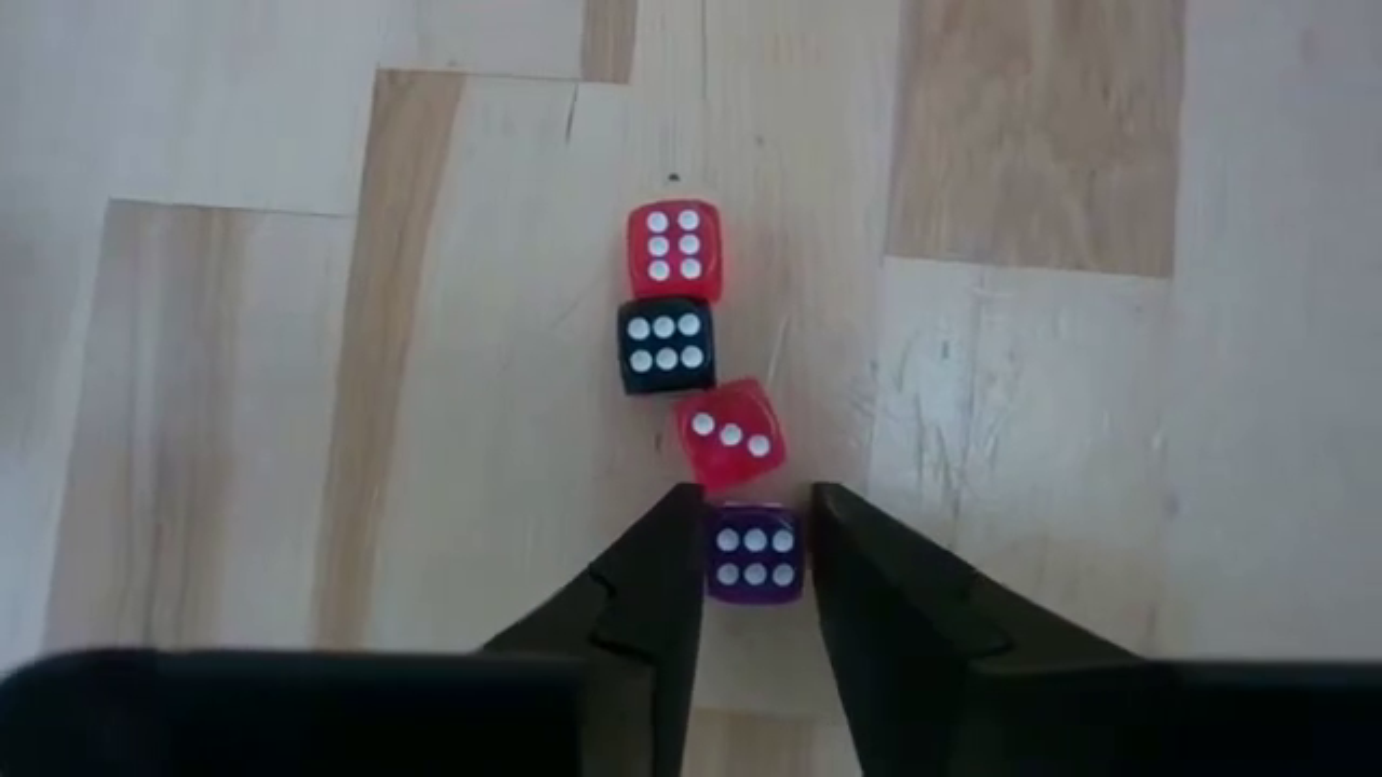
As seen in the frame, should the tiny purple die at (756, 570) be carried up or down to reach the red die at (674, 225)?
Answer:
up
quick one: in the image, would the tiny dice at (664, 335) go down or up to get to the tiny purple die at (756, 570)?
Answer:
down
